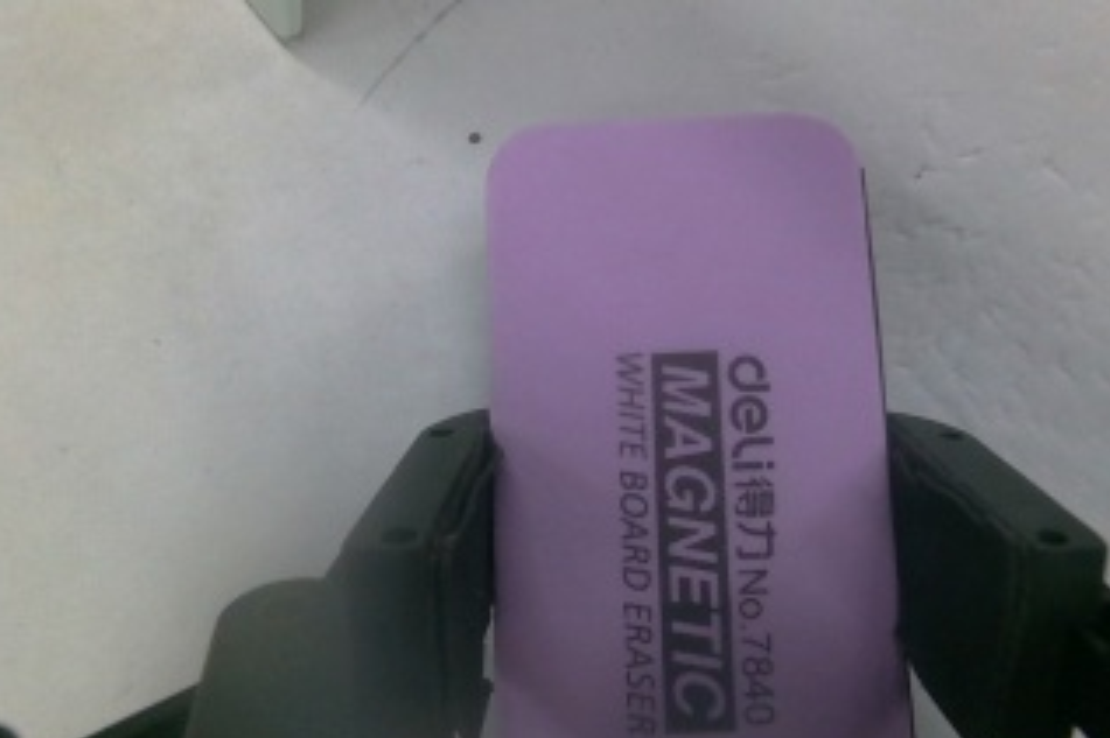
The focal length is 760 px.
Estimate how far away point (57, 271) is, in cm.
12.7
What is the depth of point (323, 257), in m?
0.128
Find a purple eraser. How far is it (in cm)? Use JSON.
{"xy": [705, 683], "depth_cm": 7.8}
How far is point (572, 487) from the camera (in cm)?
8.0
